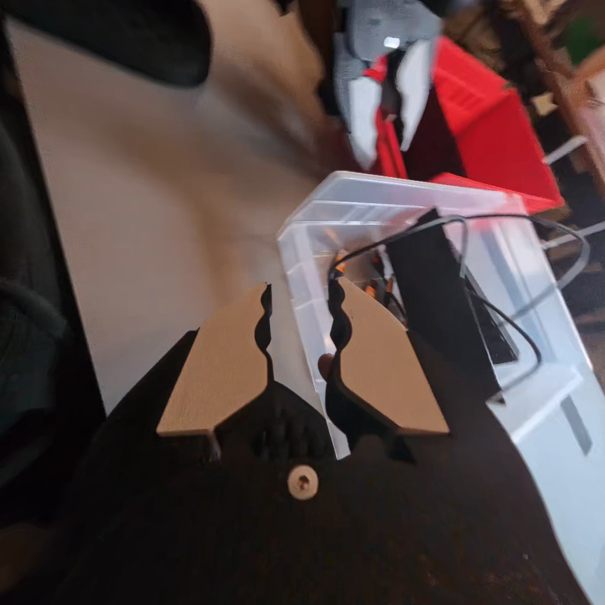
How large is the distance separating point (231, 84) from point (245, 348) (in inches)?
12.80

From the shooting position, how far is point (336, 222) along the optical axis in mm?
233

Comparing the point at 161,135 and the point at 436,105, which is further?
the point at 436,105

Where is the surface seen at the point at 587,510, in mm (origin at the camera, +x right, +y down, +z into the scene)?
(424, 311, 386)

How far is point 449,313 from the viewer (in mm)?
249

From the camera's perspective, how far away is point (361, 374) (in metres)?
0.08

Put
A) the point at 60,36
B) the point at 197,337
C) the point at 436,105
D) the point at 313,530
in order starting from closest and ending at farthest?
the point at 313,530 < the point at 197,337 < the point at 60,36 < the point at 436,105

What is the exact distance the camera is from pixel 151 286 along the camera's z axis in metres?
0.20

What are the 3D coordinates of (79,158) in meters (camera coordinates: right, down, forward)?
(-0.170, -0.109, 0.196)

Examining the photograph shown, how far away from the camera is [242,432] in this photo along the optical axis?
69 millimetres

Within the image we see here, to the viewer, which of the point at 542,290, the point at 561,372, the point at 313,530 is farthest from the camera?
the point at 542,290

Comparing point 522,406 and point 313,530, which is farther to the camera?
point 522,406

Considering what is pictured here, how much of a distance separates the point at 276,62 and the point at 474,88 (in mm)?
301

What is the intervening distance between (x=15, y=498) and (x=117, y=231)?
18.4 centimetres

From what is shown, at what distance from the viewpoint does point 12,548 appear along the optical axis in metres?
0.17

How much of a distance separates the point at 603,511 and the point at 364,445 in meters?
0.64

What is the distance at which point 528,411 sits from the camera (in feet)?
0.73

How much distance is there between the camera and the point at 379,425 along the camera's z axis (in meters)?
0.06

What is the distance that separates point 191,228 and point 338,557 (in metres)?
0.23

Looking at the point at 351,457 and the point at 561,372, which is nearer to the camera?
the point at 351,457

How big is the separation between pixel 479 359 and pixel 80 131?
37.9 centimetres

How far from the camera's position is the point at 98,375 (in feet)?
0.56

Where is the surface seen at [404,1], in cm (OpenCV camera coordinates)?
(7.5, -22.3, 19.0)
